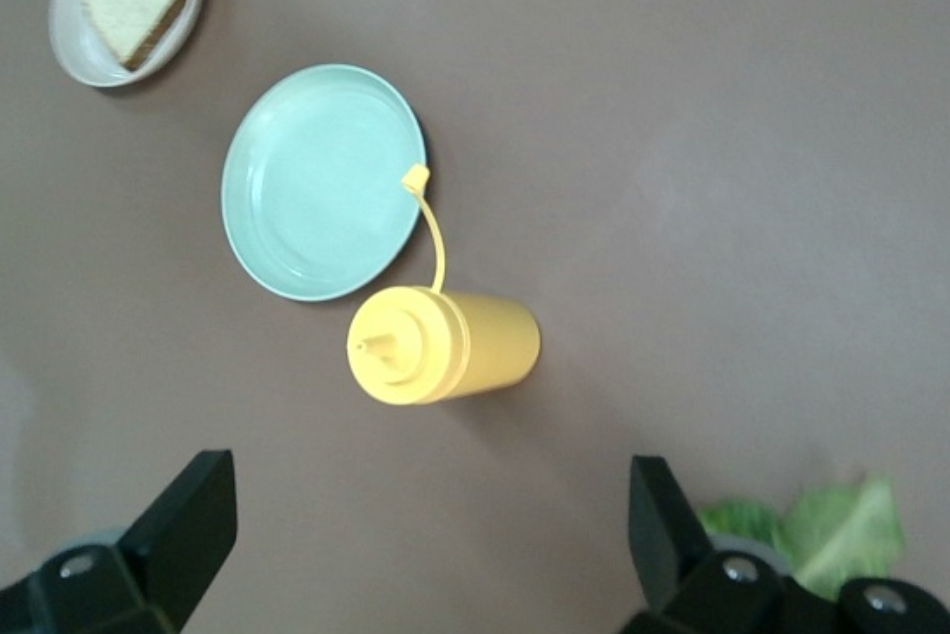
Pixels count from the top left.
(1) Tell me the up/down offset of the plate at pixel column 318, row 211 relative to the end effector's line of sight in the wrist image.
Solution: 2.6 cm up
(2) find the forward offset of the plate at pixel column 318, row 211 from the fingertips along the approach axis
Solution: 41.2 cm
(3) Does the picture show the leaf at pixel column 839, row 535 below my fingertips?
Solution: yes
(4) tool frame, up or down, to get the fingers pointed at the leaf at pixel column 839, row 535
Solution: down
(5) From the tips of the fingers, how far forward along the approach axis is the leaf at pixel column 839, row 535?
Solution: 20.7 cm
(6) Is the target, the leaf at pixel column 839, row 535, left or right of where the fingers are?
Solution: right
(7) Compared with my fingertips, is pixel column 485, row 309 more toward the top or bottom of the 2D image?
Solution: top
